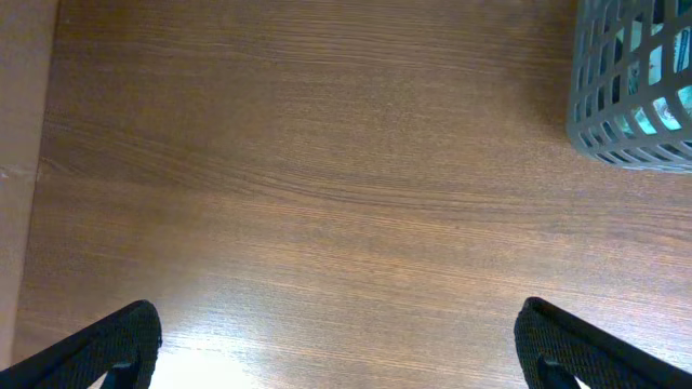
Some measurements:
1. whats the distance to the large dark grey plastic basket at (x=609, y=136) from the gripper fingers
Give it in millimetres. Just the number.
302
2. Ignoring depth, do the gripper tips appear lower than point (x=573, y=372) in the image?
no
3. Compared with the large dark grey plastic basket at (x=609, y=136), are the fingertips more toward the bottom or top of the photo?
bottom
